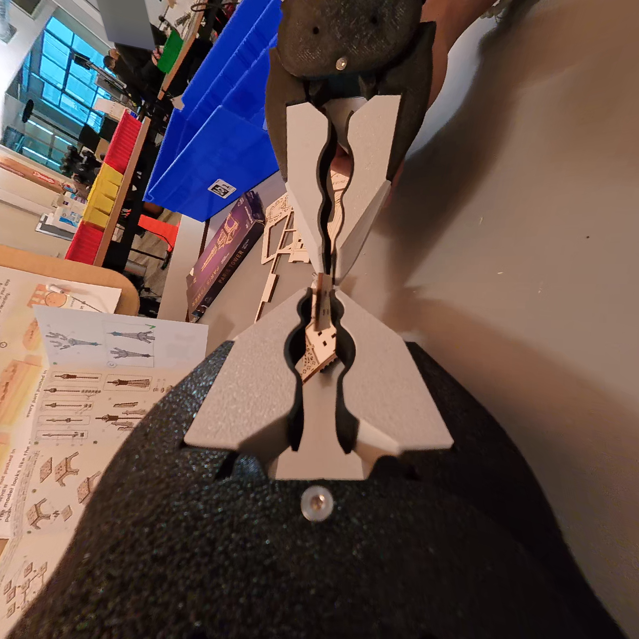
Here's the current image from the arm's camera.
Operator: What distance is the blue bin at (214, 145) from the camera at? Use a full sentence.
Robot: The blue bin at (214, 145) lies at roughly 34.0 cm from the camera.
Operator: what is distance of the point at (517, 358) to the camera
Use a full sentence.
Robot: The distance between the camera and the point at (517, 358) comes out to 14.0 cm.
Operator: Report the depth value at the purple kit box at (224, 256). Use a full sentence.
Robot: The image puts the purple kit box at (224, 256) at a depth of 38.0 cm.
Operator: What's the front-to-back distance from the point at (500, 457) to the point at (589, 489), relative to the camera? Use a full sentence.
Robot: Relative to the camera, the point at (589, 489) is deeper than the point at (500, 457) by 5.0 cm.
